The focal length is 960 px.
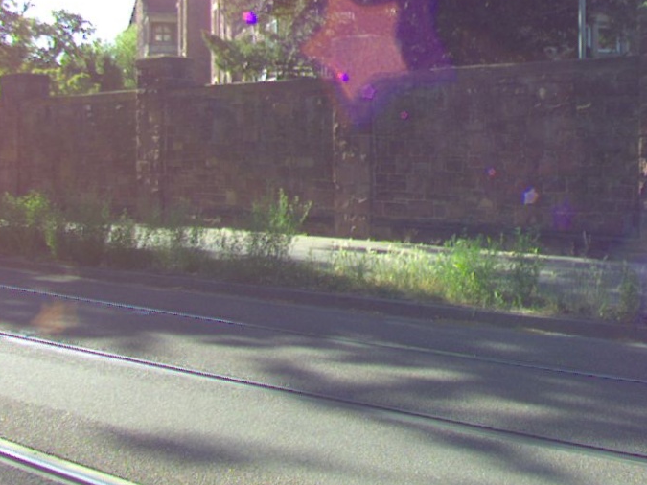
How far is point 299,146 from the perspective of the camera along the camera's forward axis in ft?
46.7

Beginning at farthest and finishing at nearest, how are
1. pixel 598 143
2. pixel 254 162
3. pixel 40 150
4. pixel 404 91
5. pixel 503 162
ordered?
pixel 40 150, pixel 254 162, pixel 404 91, pixel 503 162, pixel 598 143

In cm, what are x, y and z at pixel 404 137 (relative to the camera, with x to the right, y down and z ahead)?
(111, -137, 1285)

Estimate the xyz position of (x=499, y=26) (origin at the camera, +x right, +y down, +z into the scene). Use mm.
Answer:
(3386, -4023, 17819)

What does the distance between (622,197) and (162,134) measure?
8.63 m

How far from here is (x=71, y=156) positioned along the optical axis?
18684 mm

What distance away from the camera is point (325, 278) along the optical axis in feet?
32.5

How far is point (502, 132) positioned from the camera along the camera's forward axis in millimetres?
11655

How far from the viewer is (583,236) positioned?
10939mm

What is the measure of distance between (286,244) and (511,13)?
31.8 feet

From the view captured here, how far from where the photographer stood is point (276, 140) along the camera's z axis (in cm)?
1461

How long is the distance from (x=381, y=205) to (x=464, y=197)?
1.41 m

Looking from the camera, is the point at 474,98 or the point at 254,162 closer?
the point at 474,98

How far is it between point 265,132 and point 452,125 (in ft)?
12.0

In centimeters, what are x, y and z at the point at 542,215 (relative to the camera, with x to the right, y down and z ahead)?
(265, -31, 1136)

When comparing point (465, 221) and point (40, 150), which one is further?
point (40, 150)

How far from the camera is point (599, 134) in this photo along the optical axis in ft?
35.3

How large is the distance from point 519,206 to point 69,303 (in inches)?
220

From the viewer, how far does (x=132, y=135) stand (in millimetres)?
17241

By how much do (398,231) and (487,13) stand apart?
21.3 ft

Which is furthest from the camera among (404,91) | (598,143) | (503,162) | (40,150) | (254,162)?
(40,150)

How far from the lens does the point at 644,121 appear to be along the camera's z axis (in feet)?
33.5

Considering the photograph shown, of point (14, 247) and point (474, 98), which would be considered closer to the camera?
point (474, 98)
